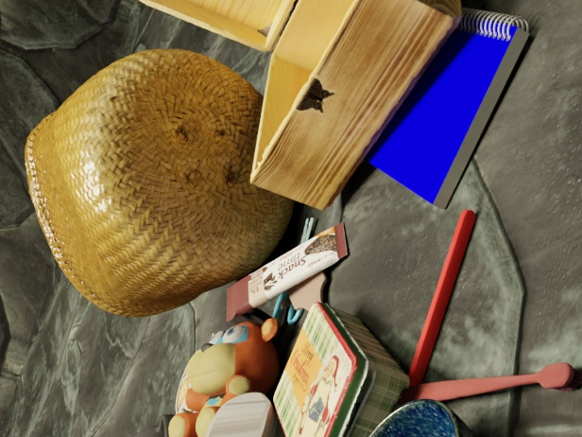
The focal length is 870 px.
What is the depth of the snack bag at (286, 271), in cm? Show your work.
Opposite edges: (226, 307), (345, 238)
Actual size across the line of sight ≈ 15.0 cm
Size in pixels = √((345 − 226)² + (307 − 238)²) = 138 px
Depth = focal length × actual size / size in pixels = 870 × 15.0 / 138 = 94.6 cm
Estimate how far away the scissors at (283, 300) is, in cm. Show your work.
Opposite edges: (317, 218), (279, 323)
Actual size across the line of sight ≈ 12.6 cm
Size in pixels = √((317 − 279)² + (323 − 218)²) = 112 px
Depth = focal length × actual size / size in pixels = 870 × 12.6 / 112 = 97.9 cm
